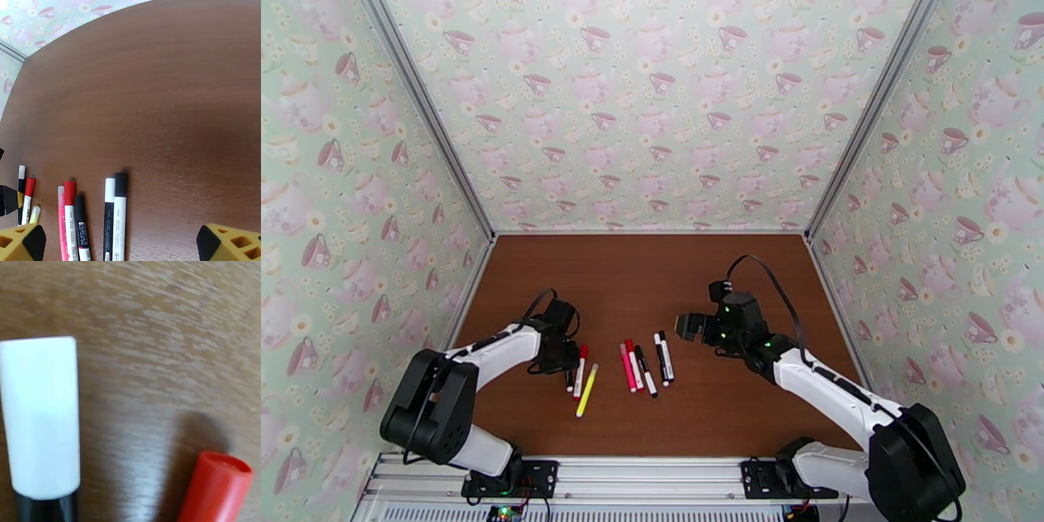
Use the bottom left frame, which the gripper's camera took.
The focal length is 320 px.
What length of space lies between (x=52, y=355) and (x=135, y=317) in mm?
26

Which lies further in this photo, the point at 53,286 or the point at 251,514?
the point at 251,514

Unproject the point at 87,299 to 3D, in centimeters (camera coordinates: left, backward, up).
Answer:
(0.9, -6.8, 2.0)

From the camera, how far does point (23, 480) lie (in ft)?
0.19

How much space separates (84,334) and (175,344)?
0.88 inches

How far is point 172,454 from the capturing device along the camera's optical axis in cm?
8.2

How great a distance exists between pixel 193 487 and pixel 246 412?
27mm

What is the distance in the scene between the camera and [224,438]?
8.7 cm

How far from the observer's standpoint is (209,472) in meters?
0.07

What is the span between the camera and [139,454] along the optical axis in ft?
0.26

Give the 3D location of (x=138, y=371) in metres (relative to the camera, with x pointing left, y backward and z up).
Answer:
(-0.002, -0.075, 0.005)

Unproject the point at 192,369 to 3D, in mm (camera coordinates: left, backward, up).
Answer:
(-16, -80, 6)

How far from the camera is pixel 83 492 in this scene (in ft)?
0.25

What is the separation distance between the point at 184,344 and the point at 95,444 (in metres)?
0.03

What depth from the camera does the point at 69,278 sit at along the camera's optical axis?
6.6cm

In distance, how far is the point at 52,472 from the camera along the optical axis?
5.8 cm

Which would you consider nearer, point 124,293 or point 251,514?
point 124,293

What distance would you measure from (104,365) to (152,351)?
12 millimetres

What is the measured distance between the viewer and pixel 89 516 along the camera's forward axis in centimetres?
7.7

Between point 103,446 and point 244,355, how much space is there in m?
0.05
